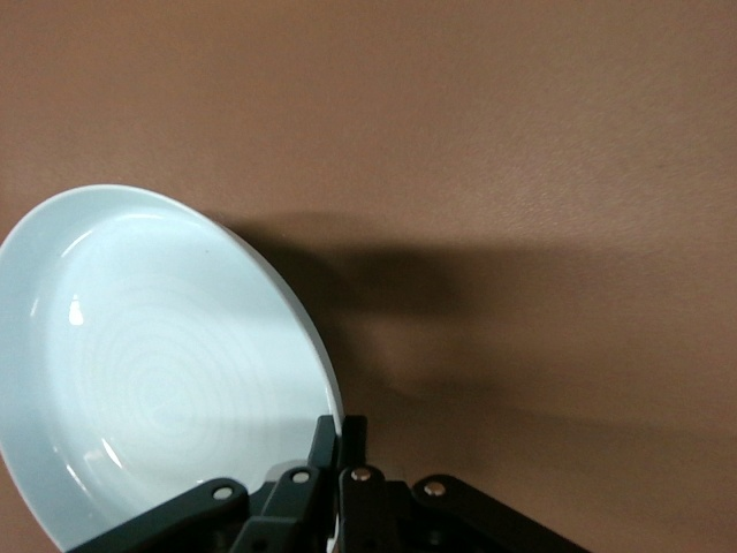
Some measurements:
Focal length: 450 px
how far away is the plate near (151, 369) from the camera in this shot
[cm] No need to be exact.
I'd say 19 centimeters.
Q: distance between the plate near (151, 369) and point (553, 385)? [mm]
~169 millimeters
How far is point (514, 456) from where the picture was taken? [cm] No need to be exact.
Roughly 19 centimeters.
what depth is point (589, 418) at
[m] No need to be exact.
Approximately 0.18 meters.
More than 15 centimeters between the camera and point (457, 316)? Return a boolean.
true
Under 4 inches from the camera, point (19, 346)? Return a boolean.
false
